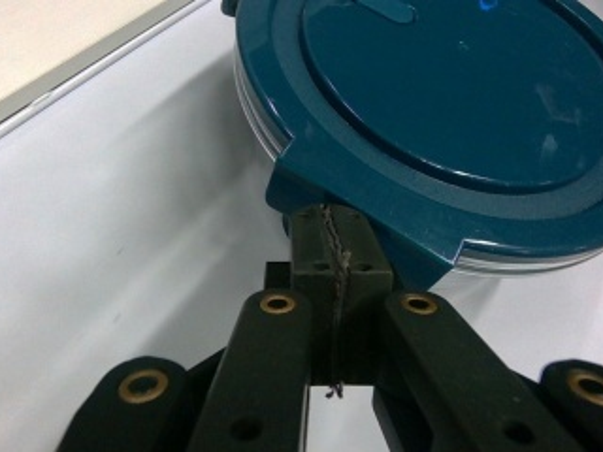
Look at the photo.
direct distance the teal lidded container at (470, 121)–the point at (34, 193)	15.8 centimetres.
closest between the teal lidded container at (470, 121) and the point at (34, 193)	The teal lidded container at (470, 121).
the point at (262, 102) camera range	10.3 centimetres.
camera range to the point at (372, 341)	8.1 centimetres.
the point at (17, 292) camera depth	13.8 centimetres.
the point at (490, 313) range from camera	17.2 centimetres.
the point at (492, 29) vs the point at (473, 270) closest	The point at (473, 270).
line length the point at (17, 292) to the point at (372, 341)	12.7 centimetres.
